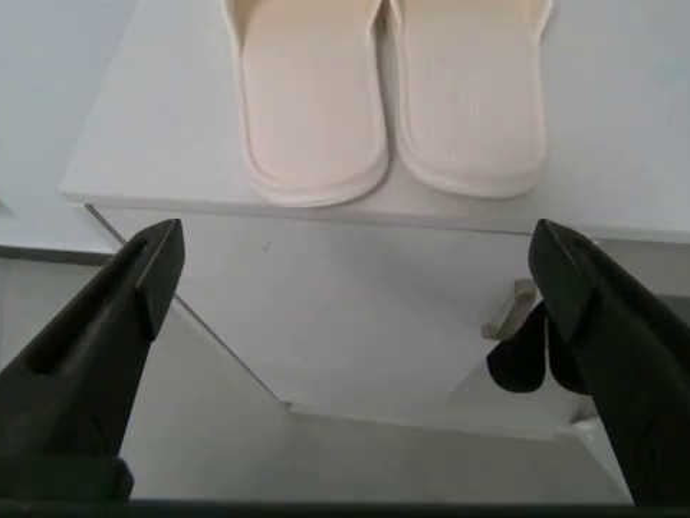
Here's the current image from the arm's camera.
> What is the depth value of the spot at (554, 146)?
About 27.9 centimetres
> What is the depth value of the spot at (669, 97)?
About 29.3 centimetres
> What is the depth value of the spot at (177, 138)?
About 29.6 centimetres
